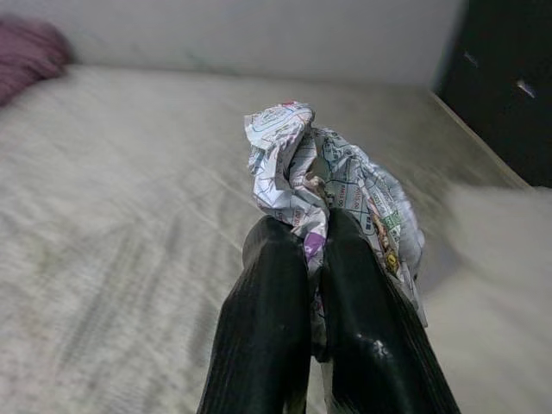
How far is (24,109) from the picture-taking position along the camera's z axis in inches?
35.46

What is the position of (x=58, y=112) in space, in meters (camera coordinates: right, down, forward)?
(-0.562, -0.239, 0.897)

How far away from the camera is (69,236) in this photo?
1.842 feet

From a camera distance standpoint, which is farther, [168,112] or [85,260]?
[168,112]

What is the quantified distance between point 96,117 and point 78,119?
43 mm

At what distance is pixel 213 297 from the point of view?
48.5 cm

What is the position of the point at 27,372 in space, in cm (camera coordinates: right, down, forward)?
(-27.9, 18.6, 39.4)

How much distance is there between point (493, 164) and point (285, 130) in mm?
895

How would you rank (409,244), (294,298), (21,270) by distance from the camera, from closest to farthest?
(294,298) < (409,244) < (21,270)

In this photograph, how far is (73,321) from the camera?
1.459 feet

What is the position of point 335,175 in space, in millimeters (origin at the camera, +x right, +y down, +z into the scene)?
(19, -10, 112)

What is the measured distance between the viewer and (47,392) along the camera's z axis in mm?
378

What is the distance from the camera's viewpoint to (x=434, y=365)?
0.061 meters

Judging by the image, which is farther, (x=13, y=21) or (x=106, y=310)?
(x=13, y=21)

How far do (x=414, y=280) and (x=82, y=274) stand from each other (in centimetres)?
51.3

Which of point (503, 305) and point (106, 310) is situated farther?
point (106, 310)

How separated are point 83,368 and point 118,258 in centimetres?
16.9

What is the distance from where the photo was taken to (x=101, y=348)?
0.418 meters

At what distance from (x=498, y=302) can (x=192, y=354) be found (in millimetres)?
331

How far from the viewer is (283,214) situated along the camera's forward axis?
8.3cm

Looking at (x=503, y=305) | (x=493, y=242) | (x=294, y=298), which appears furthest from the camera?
(x=493, y=242)

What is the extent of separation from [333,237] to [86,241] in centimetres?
57.5

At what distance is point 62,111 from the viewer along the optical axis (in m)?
0.902
